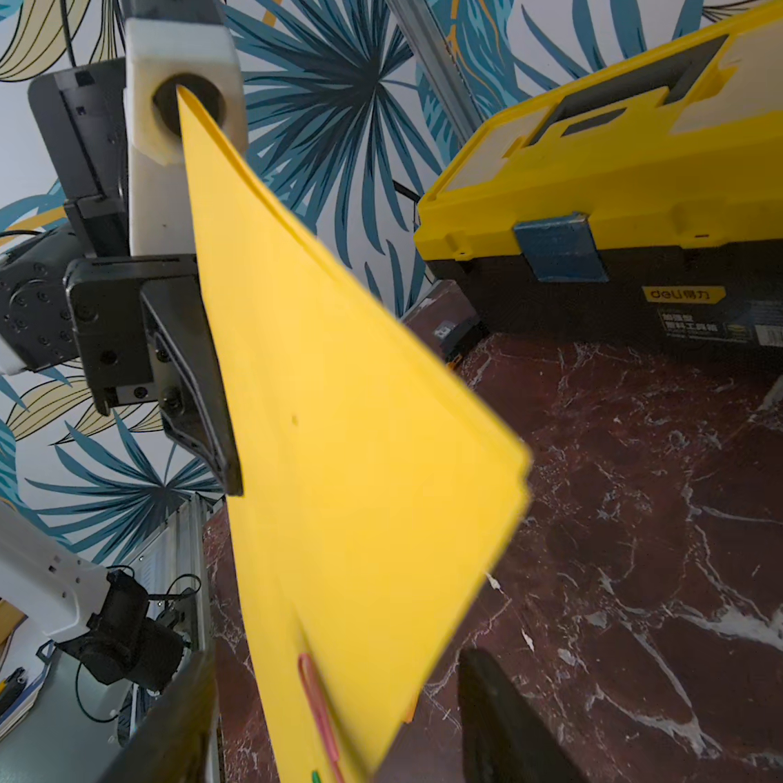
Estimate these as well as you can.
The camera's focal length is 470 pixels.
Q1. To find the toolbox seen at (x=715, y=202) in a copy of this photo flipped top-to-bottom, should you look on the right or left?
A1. right

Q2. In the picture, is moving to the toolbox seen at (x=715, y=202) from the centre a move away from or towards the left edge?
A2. away from

